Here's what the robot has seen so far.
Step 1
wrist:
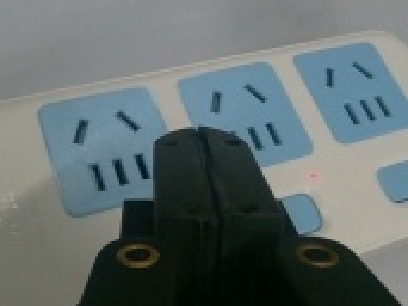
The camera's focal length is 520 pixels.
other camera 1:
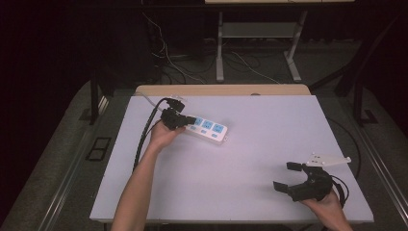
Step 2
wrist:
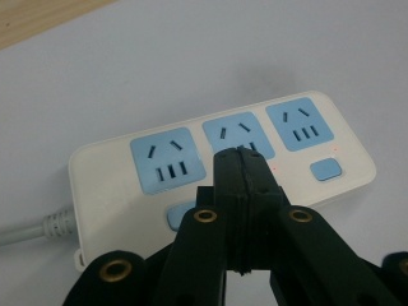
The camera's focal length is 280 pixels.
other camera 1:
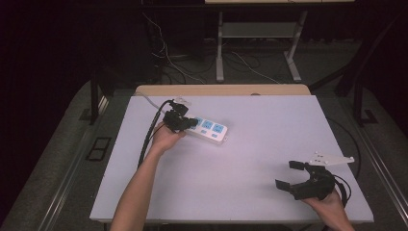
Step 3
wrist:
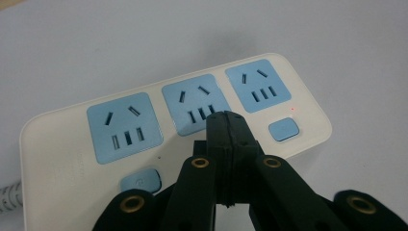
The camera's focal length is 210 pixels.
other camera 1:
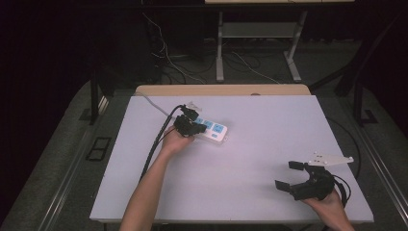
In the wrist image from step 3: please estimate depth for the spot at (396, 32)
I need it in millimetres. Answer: approx. 222 mm
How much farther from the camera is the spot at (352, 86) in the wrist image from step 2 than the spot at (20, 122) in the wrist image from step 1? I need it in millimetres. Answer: 96 mm
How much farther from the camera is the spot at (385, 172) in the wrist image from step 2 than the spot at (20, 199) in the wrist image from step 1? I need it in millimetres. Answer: 67 mm
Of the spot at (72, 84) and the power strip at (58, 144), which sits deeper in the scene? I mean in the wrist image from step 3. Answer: the spot at (72, 84)
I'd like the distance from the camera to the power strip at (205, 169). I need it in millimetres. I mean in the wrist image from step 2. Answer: approx. 150 mm
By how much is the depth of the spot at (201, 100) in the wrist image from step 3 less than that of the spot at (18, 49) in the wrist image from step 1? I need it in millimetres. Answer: 59 mm
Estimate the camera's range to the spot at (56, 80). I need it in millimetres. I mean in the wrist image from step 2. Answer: approx. 208 mm
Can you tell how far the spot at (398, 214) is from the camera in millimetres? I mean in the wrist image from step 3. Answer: approx. 139 mm
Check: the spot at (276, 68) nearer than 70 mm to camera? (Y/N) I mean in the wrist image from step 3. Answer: N
